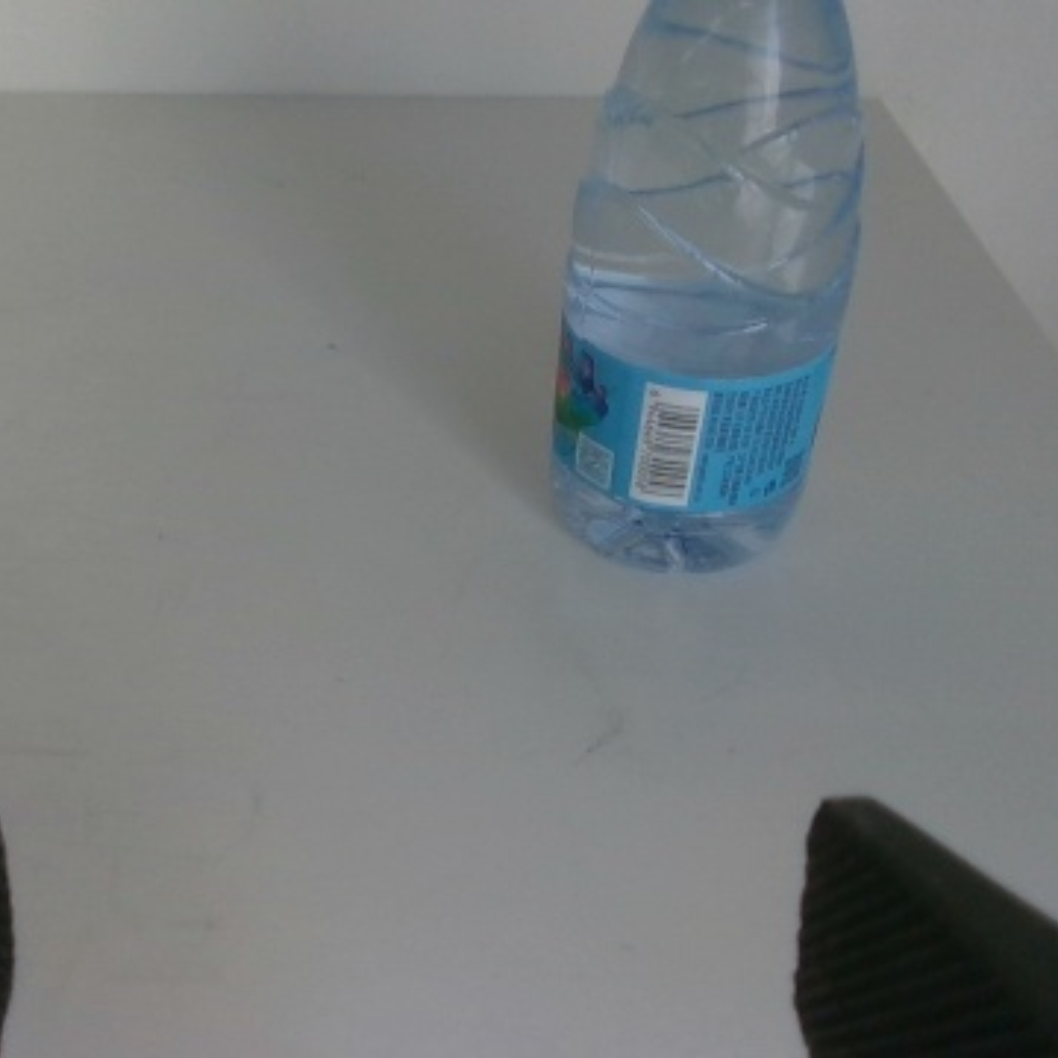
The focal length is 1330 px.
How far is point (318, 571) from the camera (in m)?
0.351
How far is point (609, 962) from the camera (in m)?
0.260
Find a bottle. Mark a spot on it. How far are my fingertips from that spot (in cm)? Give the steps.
Where the fingertips would meet: pixel (417, 879), depth ≈ 11.9 cm
Bottle: pixel (718, 192), depth ≈ 28.5 cm
Ahead = object depth − fingertip depth = 28.5 − 11.9 = 16.6 cm
Right of the fingertips ≈ 7.4 cm
Down from the fingertips ≈ -10.3 cm
Total distance = √(ahead² + right² + down²) = √(16.6² + 7.4² + (-10.3)²) = 20.9 cm
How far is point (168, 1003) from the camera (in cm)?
25.4
